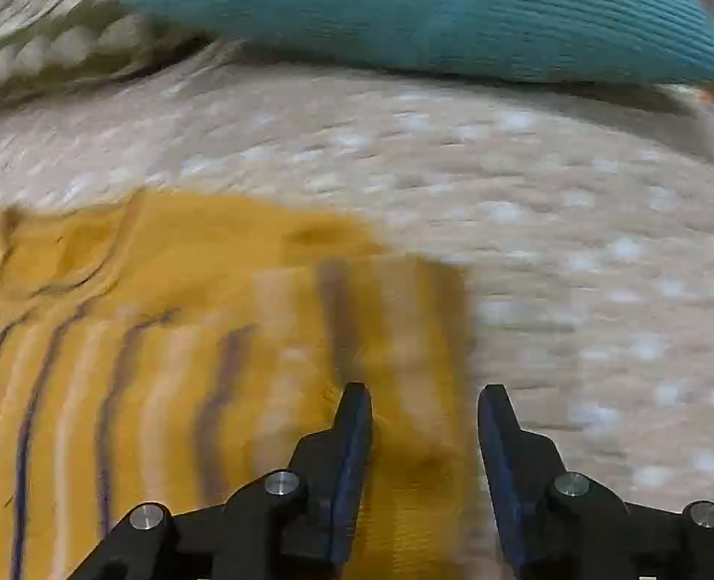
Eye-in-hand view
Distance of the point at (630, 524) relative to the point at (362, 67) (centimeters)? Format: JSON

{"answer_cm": 29.3}

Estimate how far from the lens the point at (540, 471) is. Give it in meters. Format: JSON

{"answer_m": 0.082}

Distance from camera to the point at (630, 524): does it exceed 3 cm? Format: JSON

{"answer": true}

